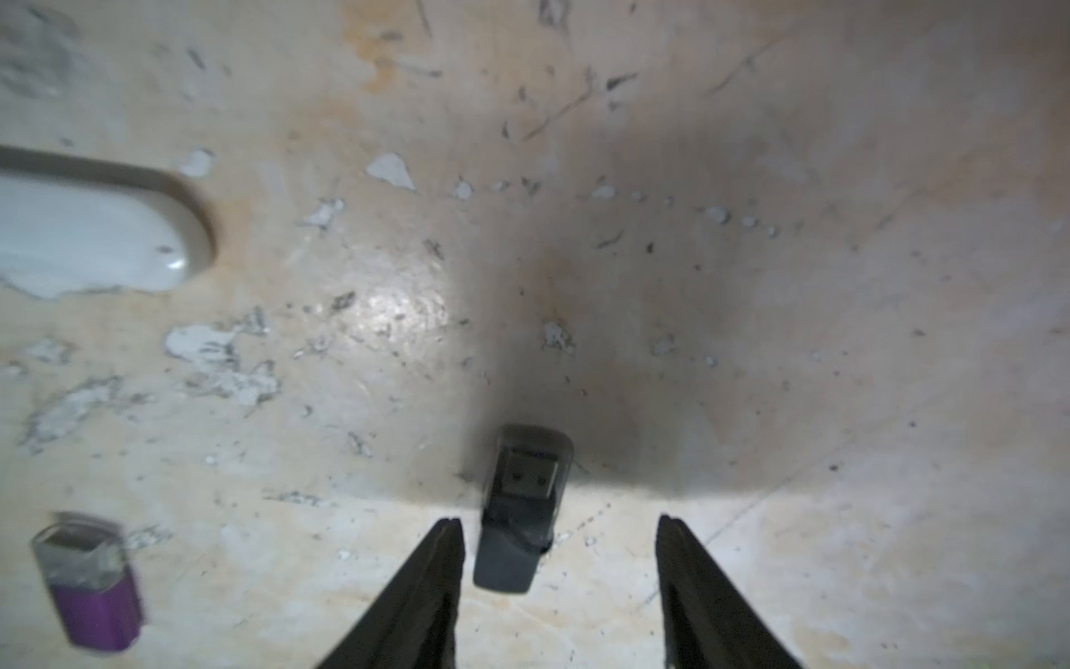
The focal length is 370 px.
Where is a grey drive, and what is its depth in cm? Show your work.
Location: (519, 522)
Opposite edges: (484, 501), (555, 518)
Size in pixels = √((555 - 484)² + (518 - 501)²) = 73 px
Actual size ≈ 1.9 cm
Distance from the camera = focal length · actual size / size in pixels = 370 · 1.9 / 73 = 9.6 cm
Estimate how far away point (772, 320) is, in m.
0.083
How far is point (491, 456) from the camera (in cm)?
9.8
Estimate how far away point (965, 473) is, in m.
0.105
